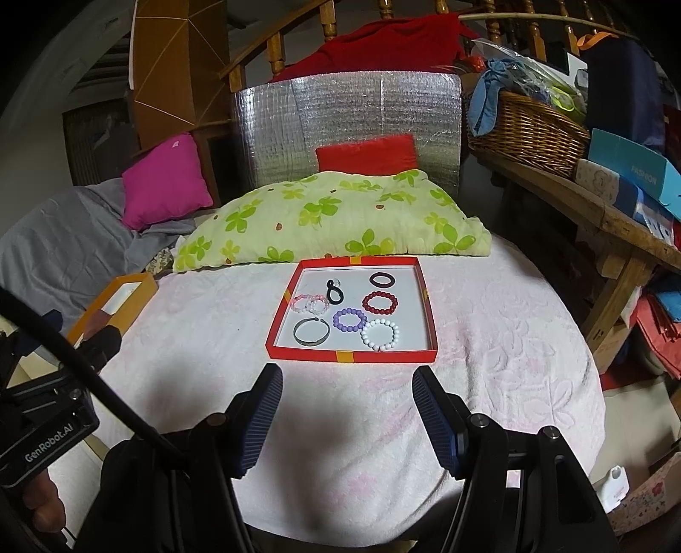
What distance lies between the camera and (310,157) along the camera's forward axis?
3.411ft

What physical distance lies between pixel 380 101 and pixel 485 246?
74.6cm

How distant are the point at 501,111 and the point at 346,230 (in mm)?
585

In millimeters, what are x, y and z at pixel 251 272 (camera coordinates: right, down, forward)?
(-238, -69, 633)

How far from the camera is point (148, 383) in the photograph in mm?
371

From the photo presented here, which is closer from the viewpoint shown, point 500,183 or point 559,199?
point 559,199

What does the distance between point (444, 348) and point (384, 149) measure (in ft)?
2.851

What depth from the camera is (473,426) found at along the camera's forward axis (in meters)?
0.072

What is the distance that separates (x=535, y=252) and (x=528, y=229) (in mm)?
129

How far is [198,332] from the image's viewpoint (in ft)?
1.541

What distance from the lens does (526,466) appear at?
0.057 metres

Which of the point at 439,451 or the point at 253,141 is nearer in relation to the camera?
the point at 439,451

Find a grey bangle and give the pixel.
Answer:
(311, 332)

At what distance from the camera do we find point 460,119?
796 mm

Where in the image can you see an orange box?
(112, 307)

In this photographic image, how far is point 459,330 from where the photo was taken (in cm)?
42.6

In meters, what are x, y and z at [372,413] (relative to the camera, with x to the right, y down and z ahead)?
(0.036, 0.151, 0.323)

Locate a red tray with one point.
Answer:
[351, 356]

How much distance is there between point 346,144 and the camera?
38.05 inches

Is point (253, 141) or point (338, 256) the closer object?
point (338, 256)
